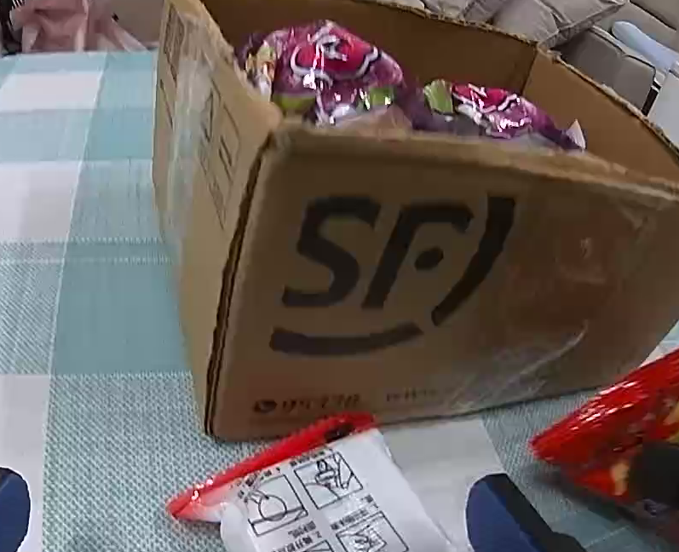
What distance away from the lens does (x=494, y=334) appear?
152 mm

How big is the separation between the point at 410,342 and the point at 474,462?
6.6 cm

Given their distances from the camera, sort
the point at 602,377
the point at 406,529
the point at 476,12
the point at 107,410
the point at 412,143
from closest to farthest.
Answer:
1. the point at 412,143
2. the point at 406,529
3. the point at 107,410
4. the point at 602,377
5. the point at 476,12

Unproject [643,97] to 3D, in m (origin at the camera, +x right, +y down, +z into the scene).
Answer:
(1.033, -0.603, 1.460)

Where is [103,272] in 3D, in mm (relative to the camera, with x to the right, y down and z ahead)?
(-98, -3, 202)

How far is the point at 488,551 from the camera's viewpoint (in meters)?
0.10

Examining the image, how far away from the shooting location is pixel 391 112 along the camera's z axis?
152 millimetres

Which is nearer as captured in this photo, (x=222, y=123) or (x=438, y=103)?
(x=222, y=123)

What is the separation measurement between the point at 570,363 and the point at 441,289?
0.09 m

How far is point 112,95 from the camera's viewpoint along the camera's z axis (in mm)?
335

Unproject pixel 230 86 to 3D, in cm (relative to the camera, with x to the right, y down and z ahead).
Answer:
(-2.4, -4.4, 11.3)

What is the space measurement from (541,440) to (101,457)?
14.9 centimetres

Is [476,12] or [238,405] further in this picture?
[476,12]

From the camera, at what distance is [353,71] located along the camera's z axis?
0.15 m

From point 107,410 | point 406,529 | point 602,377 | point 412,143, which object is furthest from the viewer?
point 602,377

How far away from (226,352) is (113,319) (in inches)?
3.25

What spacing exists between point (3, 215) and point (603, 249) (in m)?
0.25

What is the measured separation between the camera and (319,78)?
0.474 ft

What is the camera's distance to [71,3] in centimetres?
125.3

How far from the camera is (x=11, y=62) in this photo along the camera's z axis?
361 millimetres

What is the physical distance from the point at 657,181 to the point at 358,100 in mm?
93

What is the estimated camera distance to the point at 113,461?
14.2 centimetres

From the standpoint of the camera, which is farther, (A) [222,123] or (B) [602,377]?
(B) [602,377]
